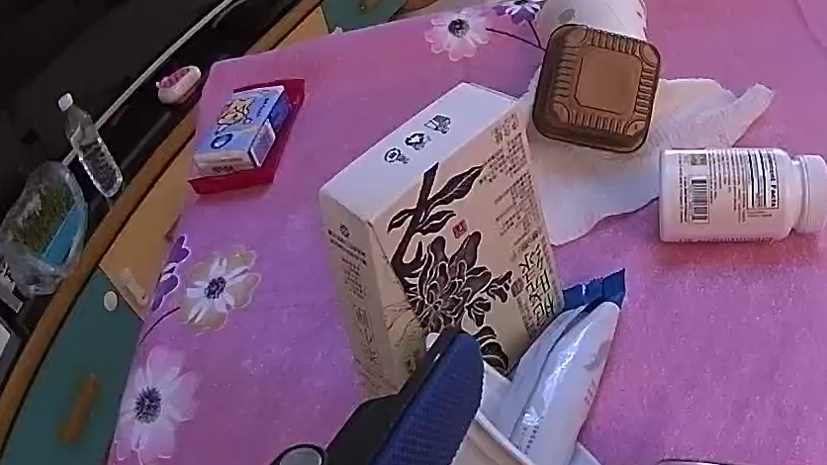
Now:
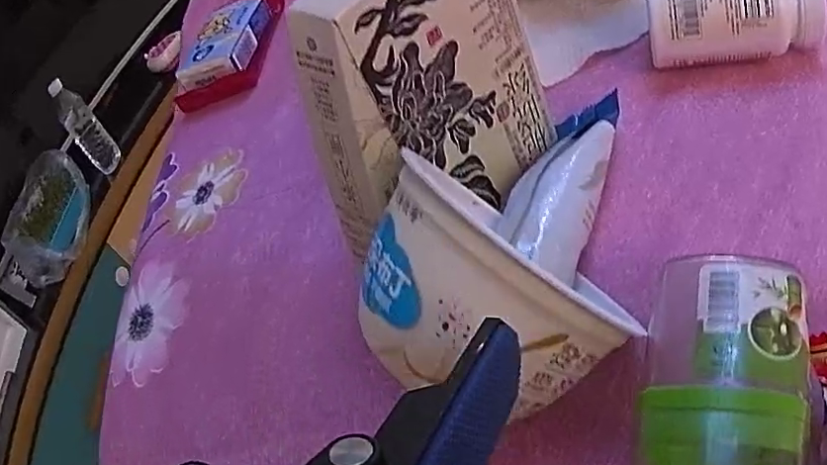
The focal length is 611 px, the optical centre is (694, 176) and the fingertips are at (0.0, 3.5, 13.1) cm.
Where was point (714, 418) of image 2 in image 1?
out of view
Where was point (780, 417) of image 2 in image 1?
out of view
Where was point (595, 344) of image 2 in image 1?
out of view
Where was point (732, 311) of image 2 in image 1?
out of view
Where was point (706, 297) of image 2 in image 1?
out of view
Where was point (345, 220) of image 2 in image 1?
[364, 372]
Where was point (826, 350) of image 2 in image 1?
out of view
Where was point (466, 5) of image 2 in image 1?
[491, 199]
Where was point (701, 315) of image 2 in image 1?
out of view
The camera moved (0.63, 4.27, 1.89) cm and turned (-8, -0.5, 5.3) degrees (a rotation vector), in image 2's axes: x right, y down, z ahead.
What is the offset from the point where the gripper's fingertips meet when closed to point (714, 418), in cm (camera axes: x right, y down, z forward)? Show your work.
Match in image 1: out of view, so can't triangulate
Depth by eye: about 14.2 cm
Right of the camera: about 0.5 cm
Down from the camera: about 6.0 cm
Offset = (right, down, depth) - fingertips = (0.5, 6.0, 14.2) - (0.0, 3.5, 13.1) = (0.5, 2.5, 1.1) cm
Between the fingers? no
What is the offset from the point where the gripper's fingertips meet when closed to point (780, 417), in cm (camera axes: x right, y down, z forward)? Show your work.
Match in image 1: out of view, so can't triangulate
Depth by eye: about 14.4 cm
Right of the camera: about 2.1 cm
Down from the camera: about 6.0 cm
Offset = (right, down, depth) - fingertips = (2.1, 6.0, 14.4) - (0.0, 3.5, 13.1) = (2.1, 2.5, 1.3) cm
Between the fingers? no
